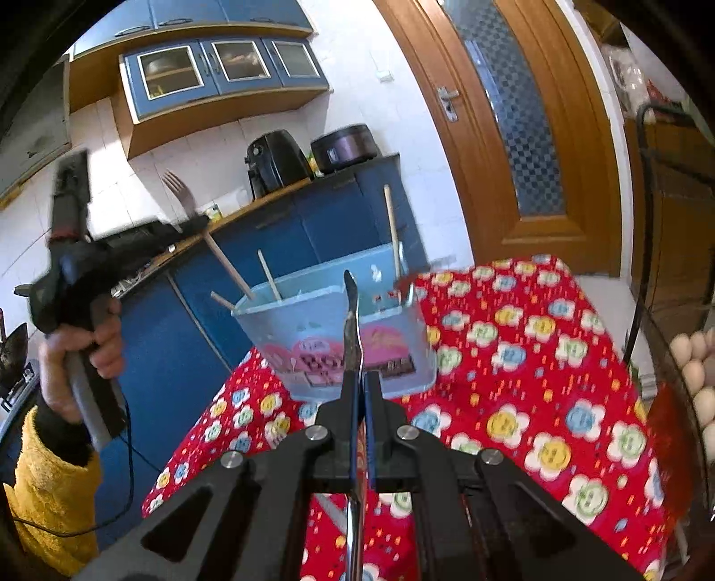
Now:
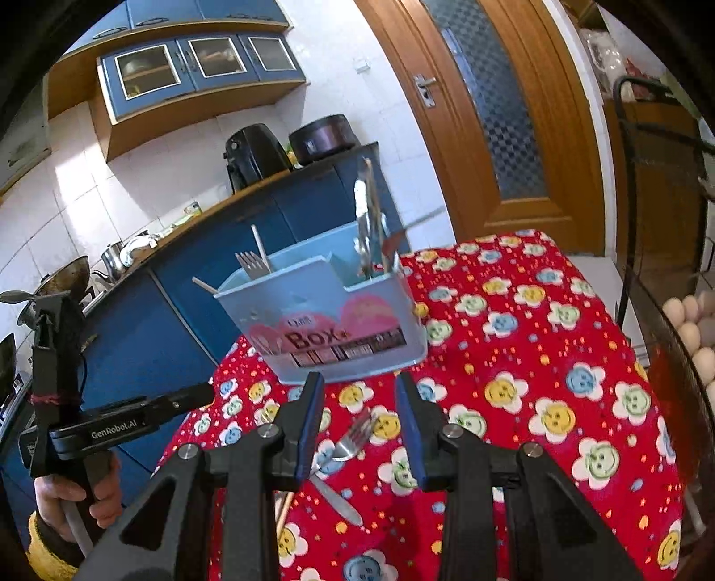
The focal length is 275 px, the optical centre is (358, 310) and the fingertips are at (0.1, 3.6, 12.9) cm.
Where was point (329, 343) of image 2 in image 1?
[341, 367]
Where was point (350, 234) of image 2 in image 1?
[365, 262]
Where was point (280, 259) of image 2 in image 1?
[296, 283]
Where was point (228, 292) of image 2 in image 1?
[245, 311]
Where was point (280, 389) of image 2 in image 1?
[291, 404]
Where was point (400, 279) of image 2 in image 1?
[413, 306]
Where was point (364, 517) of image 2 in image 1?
[363, 534]
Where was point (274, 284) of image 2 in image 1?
[290, 309]
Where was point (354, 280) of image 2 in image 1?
[368, 308]
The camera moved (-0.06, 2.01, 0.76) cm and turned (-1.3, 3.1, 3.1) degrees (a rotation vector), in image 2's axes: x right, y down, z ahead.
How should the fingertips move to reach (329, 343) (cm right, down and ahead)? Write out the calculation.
In image 1: (341, 367)
Lens distortion: small
With the camera's turn undone = (341, 367) rotated by (1.3, -3.1, -3.1) degrees = (329, 362)
Shift in y = 362 − 343 = 19 px
Pixels from centre = 362 − 310 = 52 px
Depth = (focal length × move down − pixels from centre × move ahead) / shift = (275 × 2.01 − 52 × 0.76) / 19 = (552.75 − 39.52) / 19 = 513.23 / 19 = 27.0 cm
Right of the camera = (x − centre x) × depth / focal length = (329 − 358) × 27.0 / 275 = -2.8 cm
Down from the camera = (y − centre y) × depth / focal length = (343 − 310) × 27.0 / 275 = 3.2 cm
From the fingertips = (right, down, depth) − fingertips = (-2.8, 3.2, 27.0) − (0.1, 3.6, 12.9) = (-2.9, -0.4, 14.1) cm
Would closing now pinch that exact spot? no
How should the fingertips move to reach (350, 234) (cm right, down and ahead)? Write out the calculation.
In image 1: (365, 262)
Lens distortion: small
With the camera's turn undone = (365, 262) rotated by (1.3, -3.1, -3.1) degrees = (347, 256)
Shift in y = 256 − 234 = 22 px
Pixels from centre = 256 − 310 = -54 px
Depth = (focal length × move down − pixels from centre × move ahead) / shift = (275 × 2.01 − (-54) × 0.76) / 22 = (552.75 − (-41.04)) / 22 = 593.79 / 22 = 27.0 cm
Right of the camera ≈ -0.8 cm
Down from the camera ≈ -7.7 cm
From the fingertips = (right, down, depth) − fingertips = (-0.8, -7.7, 27.0) − (0.1, 3.6, 12.9) = (-0.9, -11.3, 14.1) cm
Would closing now pinch that exact spot? no
